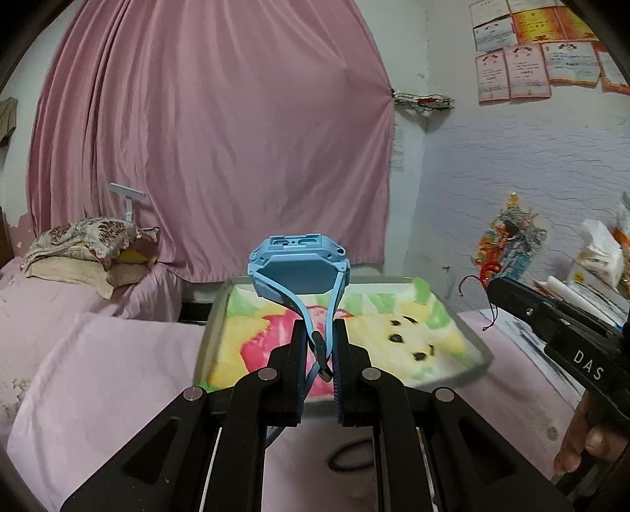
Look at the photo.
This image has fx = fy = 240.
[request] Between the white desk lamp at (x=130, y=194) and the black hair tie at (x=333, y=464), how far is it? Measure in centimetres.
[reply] 133.7 cm
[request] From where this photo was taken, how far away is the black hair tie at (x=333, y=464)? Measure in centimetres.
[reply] 15.8 cm
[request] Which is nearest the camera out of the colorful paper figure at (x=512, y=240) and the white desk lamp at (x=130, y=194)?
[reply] The colorful paper figure
